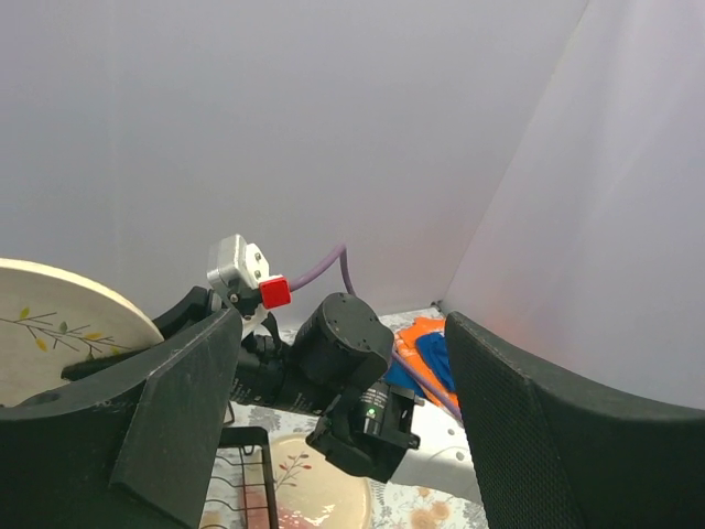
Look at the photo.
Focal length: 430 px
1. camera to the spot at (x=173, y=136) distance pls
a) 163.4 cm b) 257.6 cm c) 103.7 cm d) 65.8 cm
d
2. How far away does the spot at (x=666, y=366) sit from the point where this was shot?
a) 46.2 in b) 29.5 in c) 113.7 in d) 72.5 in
b
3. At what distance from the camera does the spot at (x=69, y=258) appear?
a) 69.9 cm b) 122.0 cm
a
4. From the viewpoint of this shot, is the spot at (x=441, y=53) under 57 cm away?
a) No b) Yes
a
